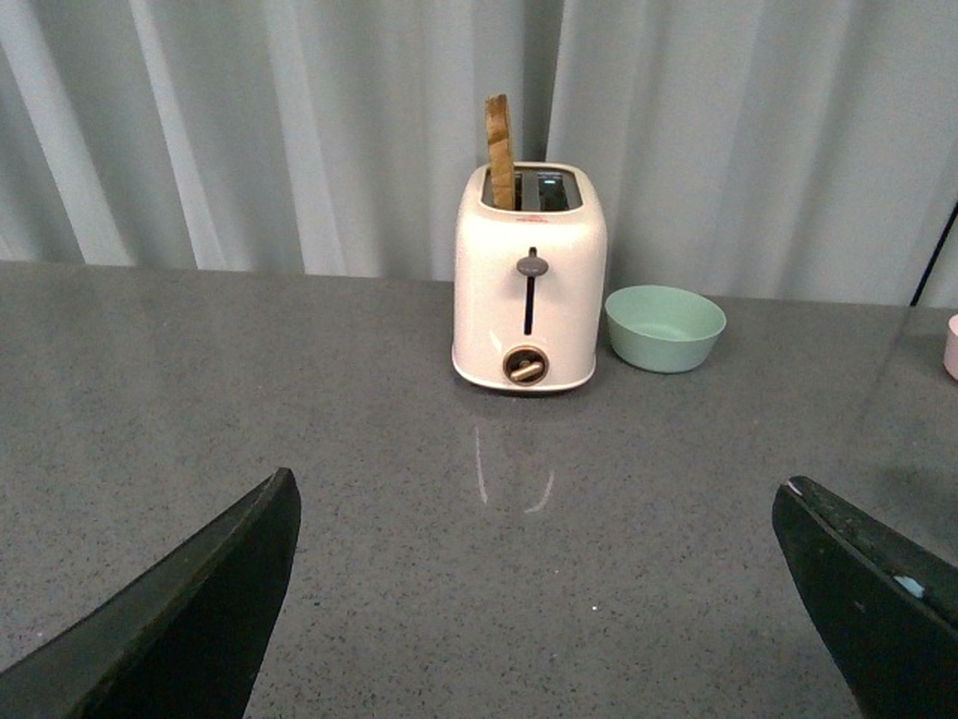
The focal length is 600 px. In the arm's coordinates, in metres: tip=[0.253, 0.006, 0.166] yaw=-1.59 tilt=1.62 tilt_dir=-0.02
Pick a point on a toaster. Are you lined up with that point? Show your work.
Toaster: pixel (529, 277)
Spot straight below the gripper: below the picture
Offset right in the picture ≈ 0.034 m
Offset up in the picture ≈ 0.372 m
Picture right, in the arm's axes = (cos(yaw), sin(yaw)) = (cos(-1.59), sin(-1.59)) = (-0.019, -1.000)
Picture up, in the arm's axes = (-sin(yaw), cos(yaw)) = (1.000, -0.019)
Move = offset right × picture right + offset up × picture up = 0.034 × (-0.019, -1.000) + 0.372 × (1.000, -0.019) = (0.371, -0.041) m
Goal = tip + move = (0.253, 0.006) + (0.371, -0.041) = (0.624, -0.035) m
Length of the move = √(0.371² + (-0.041)²) = 0.373 m
Lined up (within 0.02 m)? 0.373 ≥ 0.02, so no
